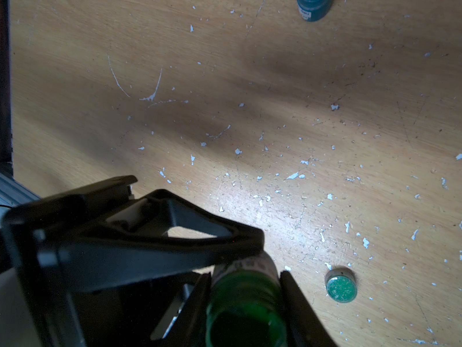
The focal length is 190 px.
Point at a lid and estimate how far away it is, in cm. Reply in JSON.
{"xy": [341, 285], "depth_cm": 22.3}
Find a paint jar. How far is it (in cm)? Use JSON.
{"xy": [247, 263], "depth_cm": 8.5}
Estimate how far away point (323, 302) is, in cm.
24.4
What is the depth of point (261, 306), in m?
0.071
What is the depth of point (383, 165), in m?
0.198
